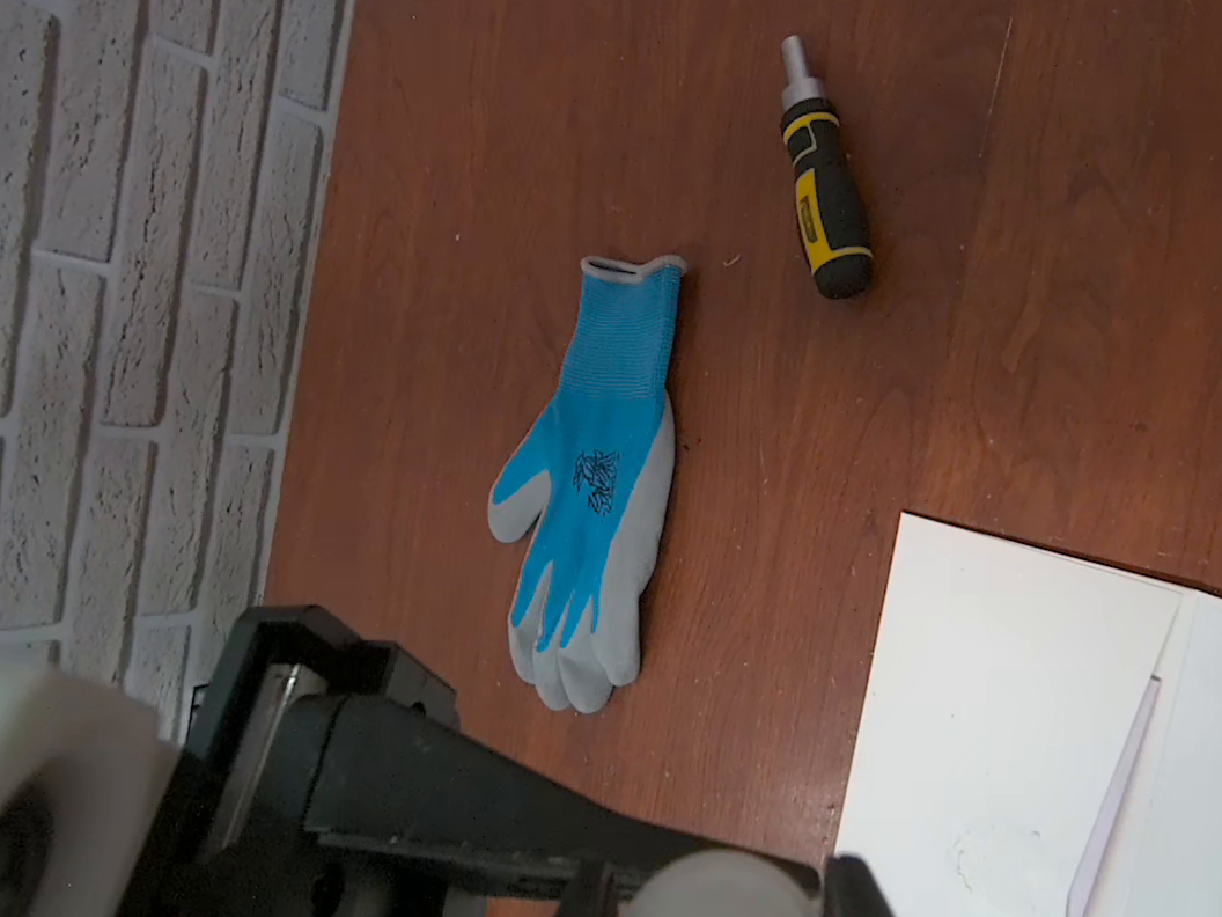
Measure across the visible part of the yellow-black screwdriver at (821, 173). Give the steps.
Actual size ≈ 12.1 cm
Opposite edges: (794, 36), (846, 296)
Size in the image = √((846 − 794)² + (296 − 36)²) = 265 px
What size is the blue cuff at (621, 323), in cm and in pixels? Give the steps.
Actual size ≈ 6.8 cm
Opposite edges: (610, 397), (631, 264)
Size in the image = √((631 − 610)² + (397 − 264)²) = 135 px
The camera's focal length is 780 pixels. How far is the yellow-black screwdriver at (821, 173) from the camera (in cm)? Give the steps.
Depth = focal length × actual size ÷ size in the image = 780 × 12.1 ÷ 265 = 35.6 cm
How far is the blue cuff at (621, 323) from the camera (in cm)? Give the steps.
Depth = focal length × actual size ÷ size in the image = 780 × 6.8 ÷ 135 = 39.3 cm
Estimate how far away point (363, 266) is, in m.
0.58
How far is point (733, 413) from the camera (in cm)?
38.4
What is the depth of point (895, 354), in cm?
33.8
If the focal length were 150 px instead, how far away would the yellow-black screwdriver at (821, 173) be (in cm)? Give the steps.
Depth = focal length × actual size ÷ size in the image = 150 × 12.1 ÷ 265 = 6.8 cm
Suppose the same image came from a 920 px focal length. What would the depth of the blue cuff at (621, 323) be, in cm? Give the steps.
Depth = focal length × actual size ÷ size in the image = 920 × 6.8 ÷ 135 = 46.3 cm
